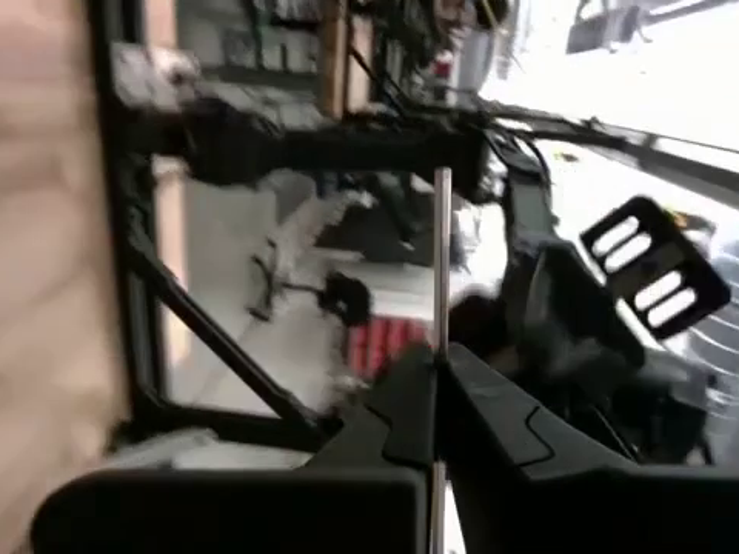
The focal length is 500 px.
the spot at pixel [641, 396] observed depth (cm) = 26.4
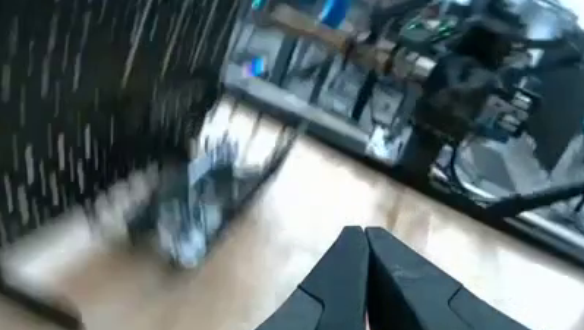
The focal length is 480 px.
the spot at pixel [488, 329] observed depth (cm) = 6.0
